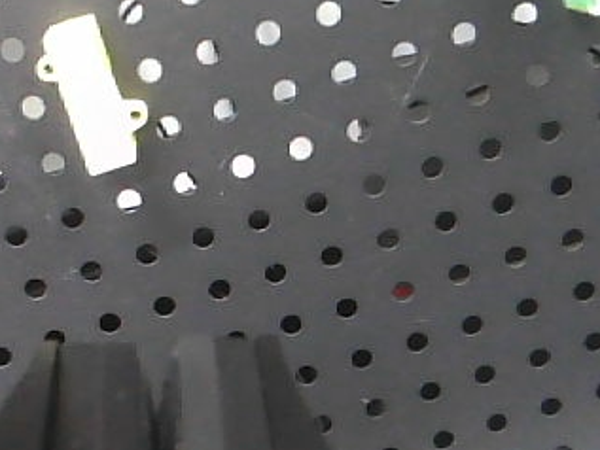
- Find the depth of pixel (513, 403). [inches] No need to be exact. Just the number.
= 11
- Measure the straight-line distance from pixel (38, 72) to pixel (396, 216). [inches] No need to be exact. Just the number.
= 4
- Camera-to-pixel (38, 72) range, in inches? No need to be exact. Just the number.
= 9
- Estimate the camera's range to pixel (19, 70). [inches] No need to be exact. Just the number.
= 9
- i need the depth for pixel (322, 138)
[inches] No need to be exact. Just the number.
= 10
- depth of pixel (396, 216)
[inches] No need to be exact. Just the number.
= 10
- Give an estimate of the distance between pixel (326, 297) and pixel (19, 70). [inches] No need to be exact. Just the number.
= 4
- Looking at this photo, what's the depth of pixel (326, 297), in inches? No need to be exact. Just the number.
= 10
